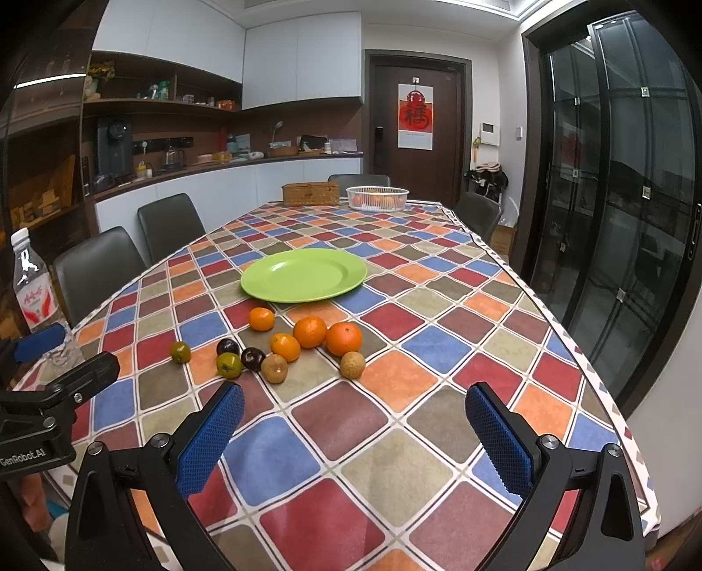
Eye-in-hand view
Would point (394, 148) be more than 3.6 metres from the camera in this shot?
No.

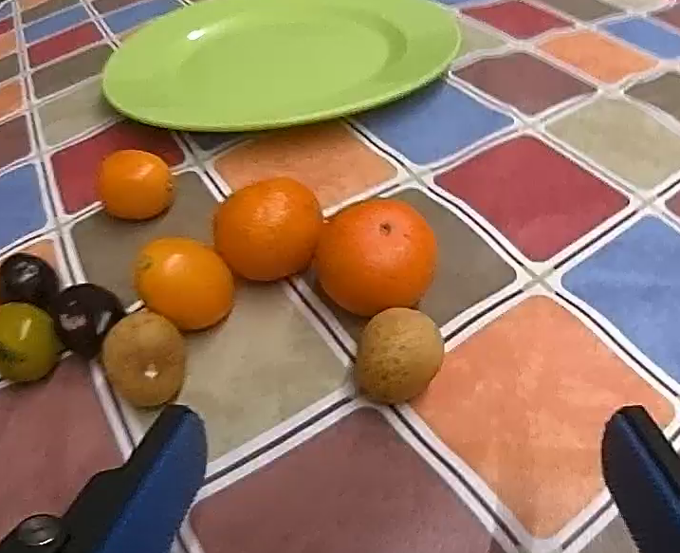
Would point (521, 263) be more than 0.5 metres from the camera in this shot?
No.

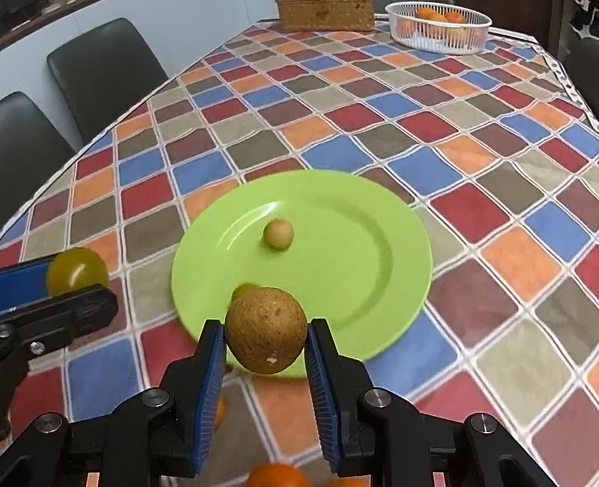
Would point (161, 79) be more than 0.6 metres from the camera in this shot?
Yes.

